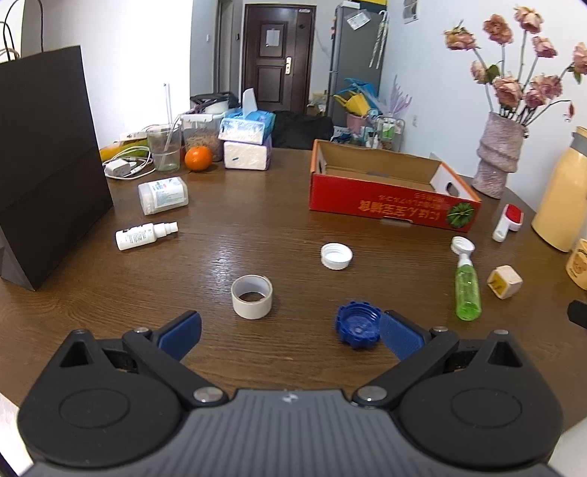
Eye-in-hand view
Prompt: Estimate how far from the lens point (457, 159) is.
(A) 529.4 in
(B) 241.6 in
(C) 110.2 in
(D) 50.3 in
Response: D

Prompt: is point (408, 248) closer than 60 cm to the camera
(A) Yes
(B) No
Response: A

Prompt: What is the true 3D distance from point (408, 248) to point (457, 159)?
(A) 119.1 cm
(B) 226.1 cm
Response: A

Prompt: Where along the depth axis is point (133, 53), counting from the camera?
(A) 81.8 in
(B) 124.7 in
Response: A

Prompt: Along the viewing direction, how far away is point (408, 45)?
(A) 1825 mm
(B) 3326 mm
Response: A

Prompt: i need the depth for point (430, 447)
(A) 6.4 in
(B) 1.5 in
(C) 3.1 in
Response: B

